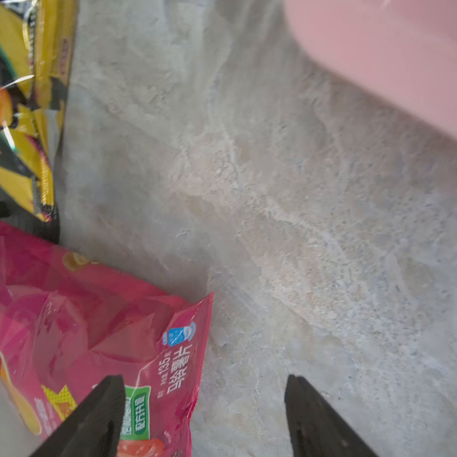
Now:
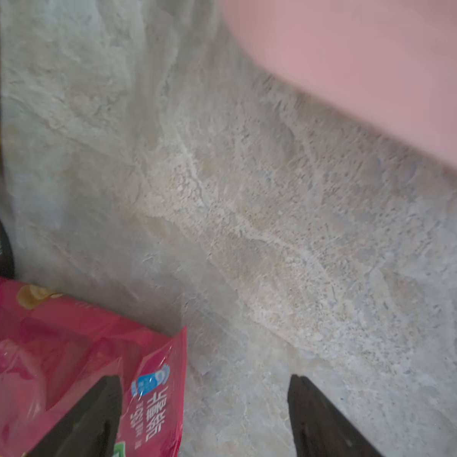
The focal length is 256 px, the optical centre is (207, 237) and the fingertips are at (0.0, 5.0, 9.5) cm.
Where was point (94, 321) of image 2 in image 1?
[129, 285]
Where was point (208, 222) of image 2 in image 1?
[241, 202]
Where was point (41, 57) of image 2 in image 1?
[109, 51]
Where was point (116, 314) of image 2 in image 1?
[147, 283]
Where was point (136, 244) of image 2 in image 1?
[173, 220]
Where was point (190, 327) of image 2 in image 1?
[215, 298]
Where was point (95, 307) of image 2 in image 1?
[128, 275]
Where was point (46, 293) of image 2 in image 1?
[86, 260]
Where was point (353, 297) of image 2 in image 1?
[367, 279]
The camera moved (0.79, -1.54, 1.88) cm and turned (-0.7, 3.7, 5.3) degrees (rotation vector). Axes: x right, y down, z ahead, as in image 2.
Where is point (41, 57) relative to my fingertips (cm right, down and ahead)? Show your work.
Same point in image 1: (109, 51)
Lens distortion: small
Corrected for the turn = (109, 51) rotated by (0.7, -3.7, -5.3) degrees = (71, 52)
Parallax in x = 71 - 41 = 30 px
Pixels from centre = 71 - 207 = -136 px
Depth = (focal length · move right - pixels from centre · move ahead) / parallax = (256 · 0.79 - (-136) · 1.88) / 30 = (202.24 - (-255.68)) / 30 = 457.92 / 30 = 15.3 cm
Right of the camera ≈ -9.9 cm
Down from the camera ≈ -10.1 cm
Offset = (right, down, depth) - fingertips = (-9.9, -10.1, 15.3) - (0.0, 5.0, 9.5) = (-9.9, -15.1, 5.8) cm
Would closing now pinch that exact spot? no
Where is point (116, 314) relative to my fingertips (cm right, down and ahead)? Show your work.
Same point in image 1: (147, 283)
Lens distortion: small
Corrected for the turn = (147, 283) rotated by (0.7, -3.7, -5.3) degrees = (134, 287)
Parallax in y = 287 - 314 = -27 px
Pixels from centre = 287 - 237 = 50 px
Depth = (focal length · move down - pixels from centre · move ahead) / parallax = (256 · (-1.54) - 50 · 1.88) / (-27) = (-394.24 - 94) / (-27) = -488.24 / (-27) = 18.1 cm
Right of the camera ≈ -6.4 cm
Down from the camera ≈ 5.1 cm
Offset = (right, down, depth) - fingertips = (-6.4, 5.1, 18.1) - (0.0, 5.0, 9.5) = (-6.4, 0.1, 8.6) cm
Would closing now pinch that exact spot? no
